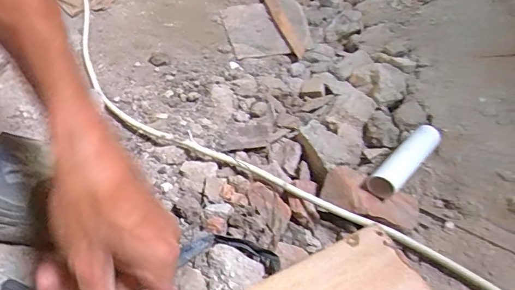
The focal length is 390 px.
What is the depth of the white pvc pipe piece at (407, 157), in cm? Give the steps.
Endpoints: (436, 129), (372, 194)
Physical size ≈ 10.9 cm
Size in the image = √((436 − 372)² + (194 − 129)²) = 91 px
Depth = focal length × physical size / size in the image = 390 × 10.9 / 91 = 46.7 cm
